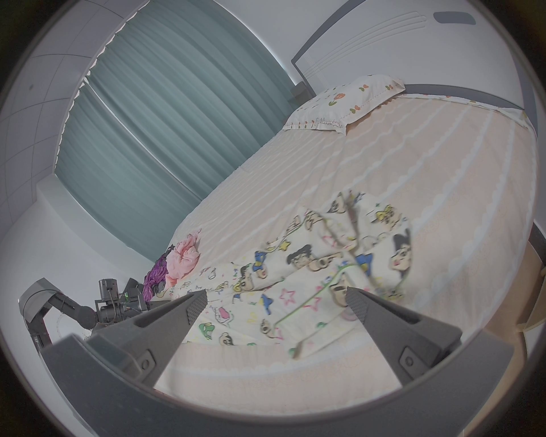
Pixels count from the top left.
Query: Please verify whether the lens is less than 0.9 metres from the spot at pixel (x=237, y=243). Reply YES or NO.
Result: YES
Query: Could you estimate how far the spot at pixel (x=200, y=195) is from the camera? I need it in m. Use a full sentence.
Result: The photo places the spot at pixel (x=200, y=195) at a depth of 1.67 metres.
Query: Camera distance of the spot at pixel (x=266, y=108)? I need it in m. Use a full sentence.
Result: The camera sees the spot at pixel (x=266, y=108) at a depth of 1.32 metres.
Query: Where along the depth axis is the spot at pixel (x=349, y=242), counting from the camera? I need it in m. Use a full sentence.
Result: The range from the camera to the spot at pixel (x=349, y=242) is 0.19 metres.
